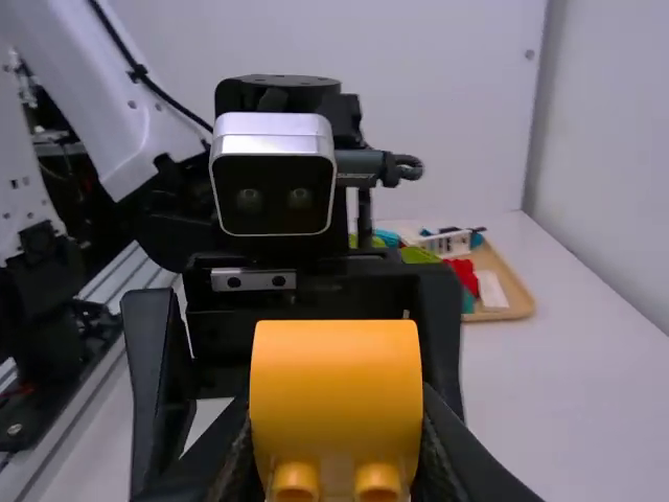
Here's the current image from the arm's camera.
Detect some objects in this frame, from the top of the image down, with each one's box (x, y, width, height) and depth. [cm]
1. blue object: [470, 231, 14, 18], 71.7 cm
2. wooden tray: [459, 239, 76, 83], 69.5 cm

